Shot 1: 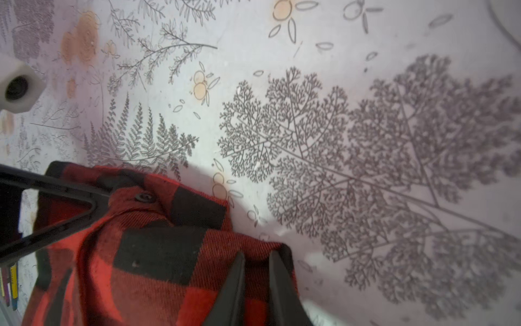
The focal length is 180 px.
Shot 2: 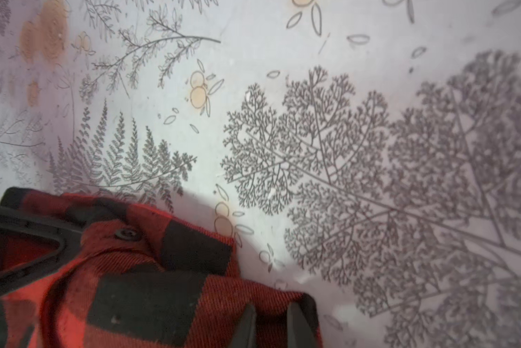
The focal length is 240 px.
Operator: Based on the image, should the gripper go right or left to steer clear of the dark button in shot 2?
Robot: right
